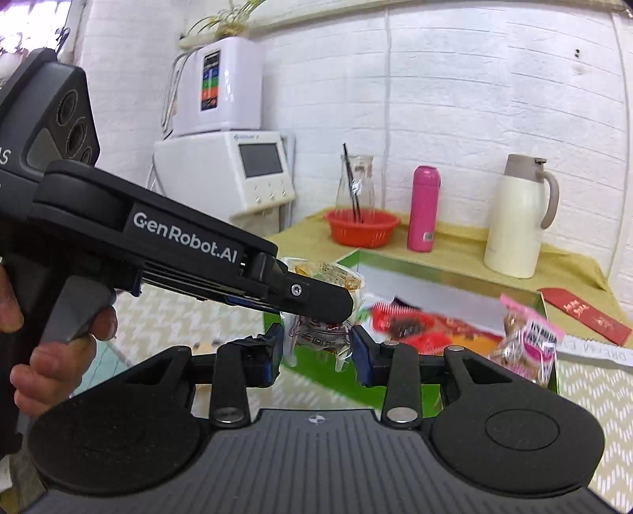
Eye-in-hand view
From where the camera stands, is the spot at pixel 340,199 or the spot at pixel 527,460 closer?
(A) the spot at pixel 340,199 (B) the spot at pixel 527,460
B
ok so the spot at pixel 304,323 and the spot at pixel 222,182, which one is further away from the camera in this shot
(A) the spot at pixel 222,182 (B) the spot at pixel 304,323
A
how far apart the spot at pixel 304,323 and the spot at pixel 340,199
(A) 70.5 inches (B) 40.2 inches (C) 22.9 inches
C
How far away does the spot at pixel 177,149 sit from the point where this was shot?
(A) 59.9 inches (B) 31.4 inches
B
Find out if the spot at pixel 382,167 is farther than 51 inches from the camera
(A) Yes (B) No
B
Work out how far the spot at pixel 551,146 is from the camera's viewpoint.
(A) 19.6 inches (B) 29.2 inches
A
